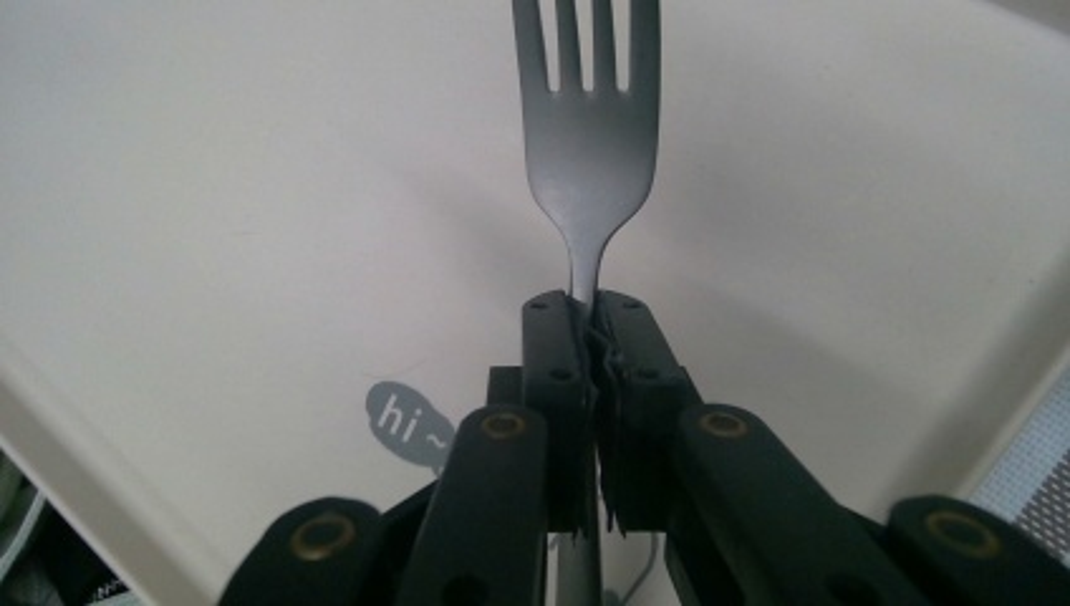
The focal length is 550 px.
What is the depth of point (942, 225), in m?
0.13
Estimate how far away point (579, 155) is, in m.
0.09
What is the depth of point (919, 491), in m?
0.13
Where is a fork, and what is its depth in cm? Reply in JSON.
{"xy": [589, 127], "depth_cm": 9.0}
